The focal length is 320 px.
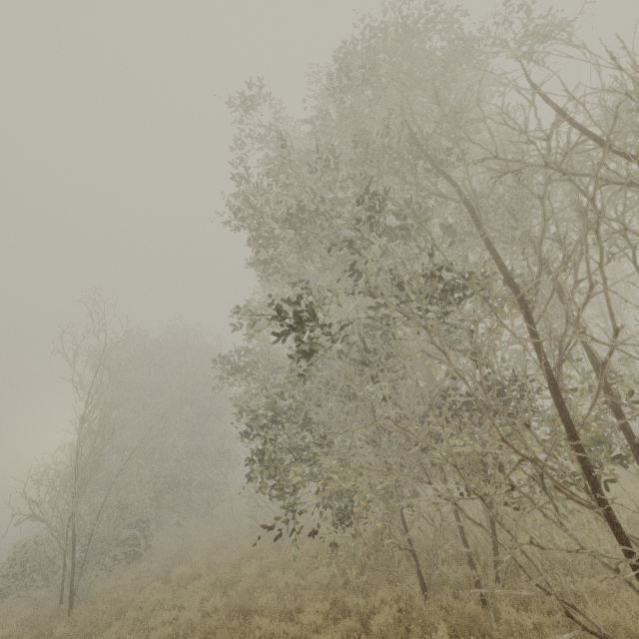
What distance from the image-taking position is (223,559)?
12789 mm

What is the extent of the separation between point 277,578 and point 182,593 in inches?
115

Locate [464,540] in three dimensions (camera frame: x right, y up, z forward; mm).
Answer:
(3140, -4780, 6906)

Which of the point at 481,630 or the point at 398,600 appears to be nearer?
the point at 481,630

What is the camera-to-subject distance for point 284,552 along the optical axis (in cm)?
1123

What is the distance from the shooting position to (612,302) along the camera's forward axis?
11.9 metres

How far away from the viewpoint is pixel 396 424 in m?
3.24

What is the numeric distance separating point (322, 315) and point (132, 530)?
1100 cm

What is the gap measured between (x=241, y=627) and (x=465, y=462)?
6.95m

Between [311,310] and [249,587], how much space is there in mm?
8950

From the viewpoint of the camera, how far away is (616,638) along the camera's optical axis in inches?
162

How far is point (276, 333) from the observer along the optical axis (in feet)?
16.4

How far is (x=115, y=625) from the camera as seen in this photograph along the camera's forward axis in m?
8.55

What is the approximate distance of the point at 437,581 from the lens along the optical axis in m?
7.02

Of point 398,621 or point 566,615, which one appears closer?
point 566,615

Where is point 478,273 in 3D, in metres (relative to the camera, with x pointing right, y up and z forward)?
(4.23, 1.23, 8.48)

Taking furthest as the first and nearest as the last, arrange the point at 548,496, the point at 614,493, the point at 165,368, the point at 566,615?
the point at 165,368 > the point at 614,493 > the point at 548,496 > the point at 566,615

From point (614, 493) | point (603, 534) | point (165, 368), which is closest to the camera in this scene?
point (603, 534)

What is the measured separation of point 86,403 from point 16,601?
9335mm

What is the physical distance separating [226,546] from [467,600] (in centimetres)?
1248

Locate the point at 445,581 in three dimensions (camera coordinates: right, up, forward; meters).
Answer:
(2.81, -5.82, 7.10)

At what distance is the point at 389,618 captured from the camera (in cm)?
565

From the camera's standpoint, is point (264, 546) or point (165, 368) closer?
point (264, 546)
